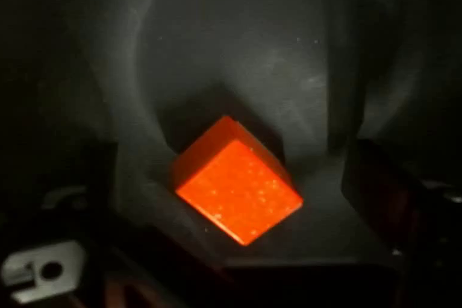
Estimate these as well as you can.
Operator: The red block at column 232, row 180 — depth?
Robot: 14.2cm
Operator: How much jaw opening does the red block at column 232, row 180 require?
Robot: 3.9cm
